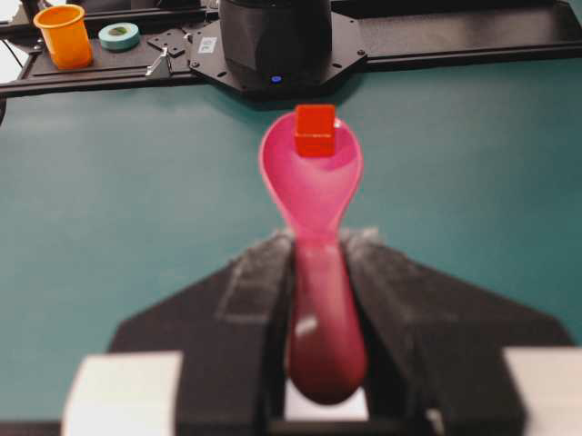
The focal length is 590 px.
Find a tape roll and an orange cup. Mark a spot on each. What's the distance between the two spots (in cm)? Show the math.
Tape roll: at (119, 35), depth ≈ 77.9 cm
Orange cup: at (65, 35), depth ≈ 70.8 cm
Offset across the image ≈ 5.1 cm
Depth offset = 77.9 - 70.8 = 7.1 cm
Distance = sqrt(offset across the image^2 + depth offset^2) = sqrt(5.1^2 + 7.1^2) = 8.7 cm
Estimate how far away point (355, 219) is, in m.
0.511
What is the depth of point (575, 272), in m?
0.457
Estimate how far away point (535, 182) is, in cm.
53.6
